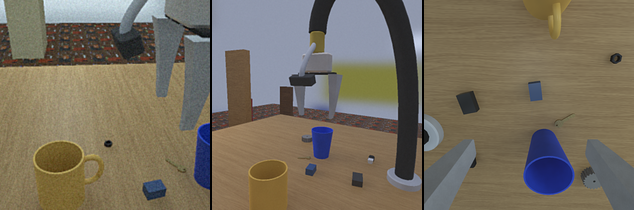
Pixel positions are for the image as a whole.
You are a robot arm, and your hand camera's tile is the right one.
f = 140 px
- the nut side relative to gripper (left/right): Right
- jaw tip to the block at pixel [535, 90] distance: 161 millimetres
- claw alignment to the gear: 146 millimetres to the right, then 211 millimetres down
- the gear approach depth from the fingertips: 156 millimetres
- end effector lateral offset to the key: 70 millimetres to the right
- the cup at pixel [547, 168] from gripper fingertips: 195 millimetres
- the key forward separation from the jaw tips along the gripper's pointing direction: 175 millimetres
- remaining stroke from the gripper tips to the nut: 174 millimetres
